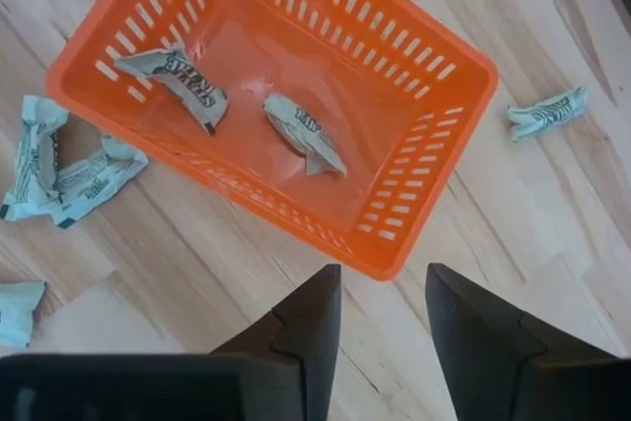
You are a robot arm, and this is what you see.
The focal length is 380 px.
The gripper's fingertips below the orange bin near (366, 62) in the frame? yes
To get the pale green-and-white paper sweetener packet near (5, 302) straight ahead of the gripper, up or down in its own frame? down
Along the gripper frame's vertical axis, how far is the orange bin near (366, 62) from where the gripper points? up by 2.3 inches
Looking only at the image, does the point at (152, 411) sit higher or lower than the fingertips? lower
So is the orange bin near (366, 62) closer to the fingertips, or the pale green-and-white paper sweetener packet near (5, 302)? orange bin
